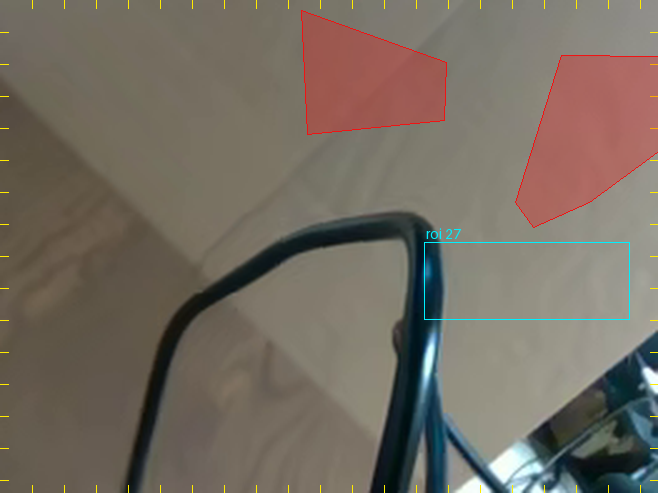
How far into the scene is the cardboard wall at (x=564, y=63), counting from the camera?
819 mm
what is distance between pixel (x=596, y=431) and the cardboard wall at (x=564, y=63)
2770 mm
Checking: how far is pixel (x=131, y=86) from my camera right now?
887 mm
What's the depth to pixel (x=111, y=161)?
912 mm
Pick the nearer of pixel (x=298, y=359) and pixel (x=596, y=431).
pixel (x=298, y=359)
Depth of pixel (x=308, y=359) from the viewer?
943 mm
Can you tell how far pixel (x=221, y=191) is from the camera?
904 mm
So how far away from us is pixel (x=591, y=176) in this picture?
845 mm
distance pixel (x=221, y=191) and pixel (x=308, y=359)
217 mm
